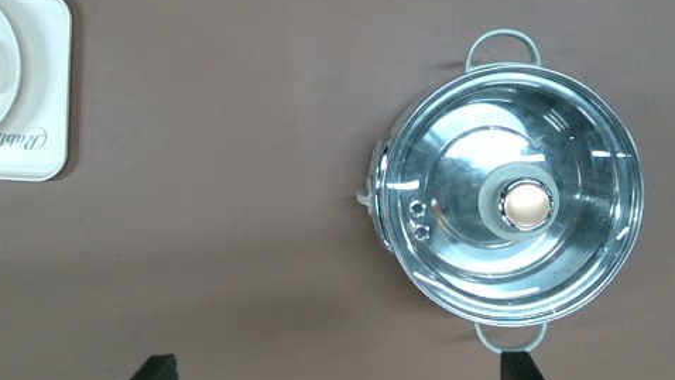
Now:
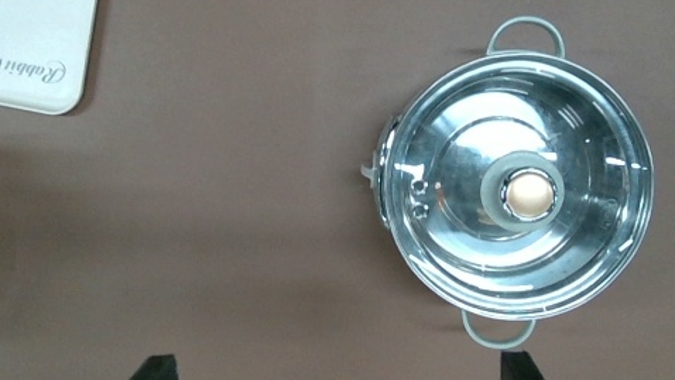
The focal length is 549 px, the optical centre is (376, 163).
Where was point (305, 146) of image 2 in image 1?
[297, 179]
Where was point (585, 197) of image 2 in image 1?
[577, 196]
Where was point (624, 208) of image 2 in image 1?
[617, 203]
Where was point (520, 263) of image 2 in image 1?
[523, 266]
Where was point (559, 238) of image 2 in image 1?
[557, 237]
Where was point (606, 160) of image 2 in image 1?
[593, 156]
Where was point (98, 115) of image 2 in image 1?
[84, 175]
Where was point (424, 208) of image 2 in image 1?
[425, 229]
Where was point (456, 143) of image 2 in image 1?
[447, 157]
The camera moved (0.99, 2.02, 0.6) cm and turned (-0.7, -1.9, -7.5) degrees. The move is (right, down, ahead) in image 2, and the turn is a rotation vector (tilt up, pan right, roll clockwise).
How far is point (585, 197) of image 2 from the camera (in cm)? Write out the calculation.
Same point in image 1: (577, 196)
Lens distortion: small
Corrected for the turn = (577, 196) rotated by (0.7, 1.9, 7.5) degrees = (592, 217)
Disparity in y = 217 - 197 = 20 px
Pixels from centre = 217 - 163 = 54 px
Depth = (focal length * move down - pixels from centre * move ahead) / disparity = (549 * 2.02 - 54 * 0.6) / 20 = (1108.98 - 32.4) / 20 = 1076.58 / 20 = 53.8 cm
